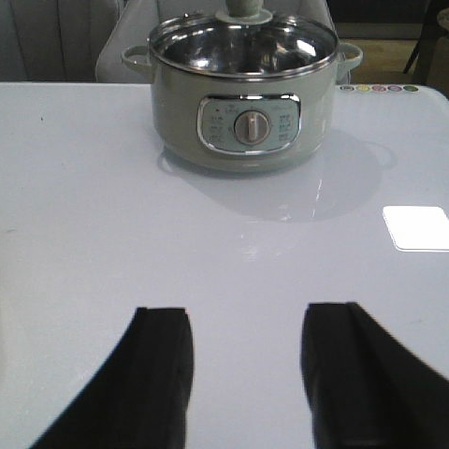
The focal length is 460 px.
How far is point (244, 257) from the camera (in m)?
0.481
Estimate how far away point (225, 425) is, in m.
0.344
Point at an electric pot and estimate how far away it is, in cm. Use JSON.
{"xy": [244, 83], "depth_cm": 50.0}
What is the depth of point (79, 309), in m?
0.426
